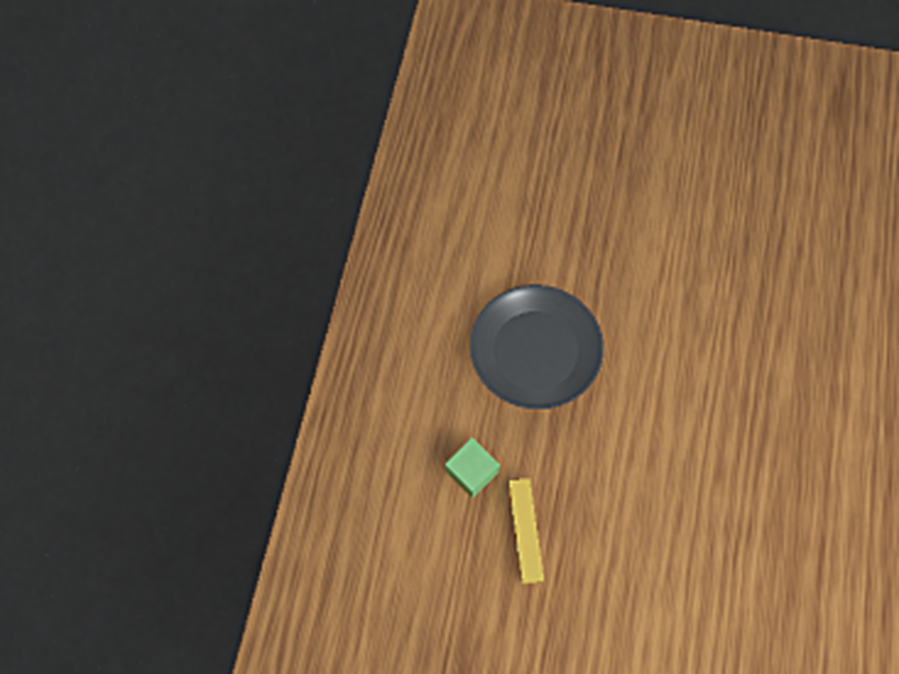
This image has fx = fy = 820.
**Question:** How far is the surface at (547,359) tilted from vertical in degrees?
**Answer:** 90°.

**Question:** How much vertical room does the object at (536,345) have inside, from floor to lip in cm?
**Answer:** 1.4 centimeters.

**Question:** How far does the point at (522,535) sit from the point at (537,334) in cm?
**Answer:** 24.8 centimeters.

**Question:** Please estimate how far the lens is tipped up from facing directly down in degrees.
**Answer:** 22°.

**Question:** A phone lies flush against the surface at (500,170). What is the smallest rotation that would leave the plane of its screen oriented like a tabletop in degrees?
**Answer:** 0°.

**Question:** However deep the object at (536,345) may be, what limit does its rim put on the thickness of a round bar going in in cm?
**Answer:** 15.4 centimeters.

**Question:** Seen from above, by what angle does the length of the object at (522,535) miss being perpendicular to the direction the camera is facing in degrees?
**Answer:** 84°.

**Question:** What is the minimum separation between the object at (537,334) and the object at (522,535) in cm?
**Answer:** 8.3 centimeters.

